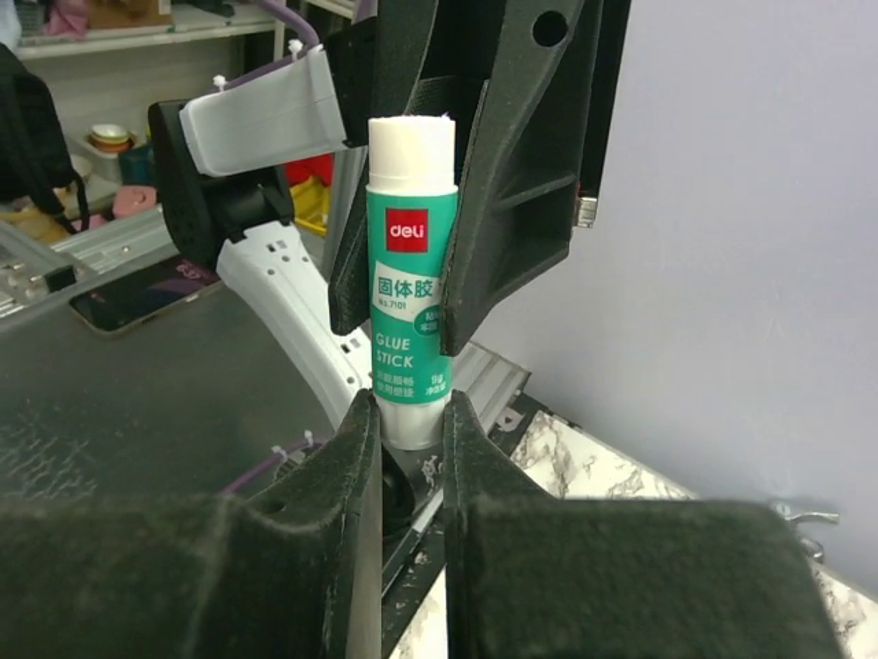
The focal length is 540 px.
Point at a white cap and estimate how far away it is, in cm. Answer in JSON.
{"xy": [409, 147], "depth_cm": 10.2}
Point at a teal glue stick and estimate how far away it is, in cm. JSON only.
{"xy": [413, 191], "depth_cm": 10.5}
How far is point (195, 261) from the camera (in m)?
0.448
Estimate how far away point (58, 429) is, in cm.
49.7
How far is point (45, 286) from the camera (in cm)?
60.3
